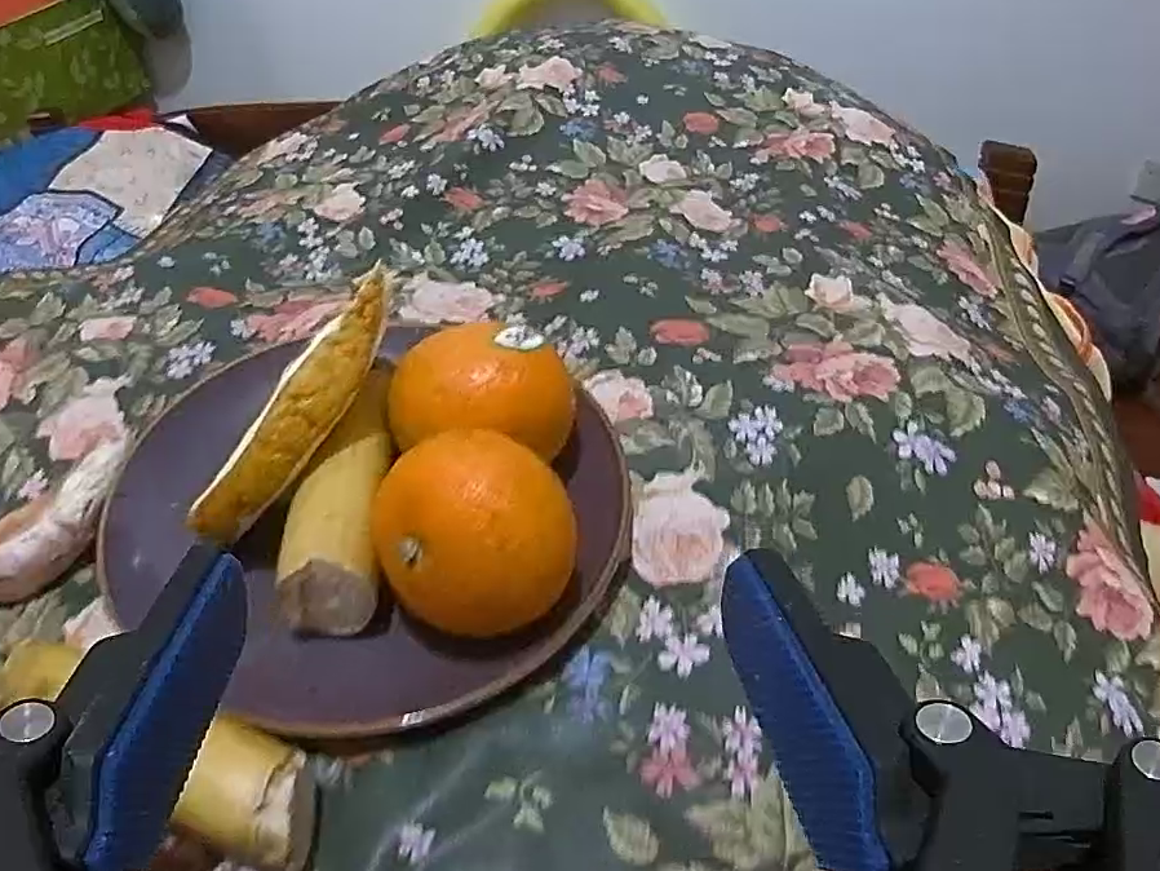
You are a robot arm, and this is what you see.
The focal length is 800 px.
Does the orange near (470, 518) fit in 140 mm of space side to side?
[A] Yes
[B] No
[A]
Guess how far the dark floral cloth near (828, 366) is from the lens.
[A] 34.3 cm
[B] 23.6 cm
[A]
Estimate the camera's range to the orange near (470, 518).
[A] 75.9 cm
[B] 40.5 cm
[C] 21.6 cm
[C]
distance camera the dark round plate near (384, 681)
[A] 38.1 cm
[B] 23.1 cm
[B]
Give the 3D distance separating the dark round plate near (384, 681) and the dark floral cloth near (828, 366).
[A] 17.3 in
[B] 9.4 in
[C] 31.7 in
[B]
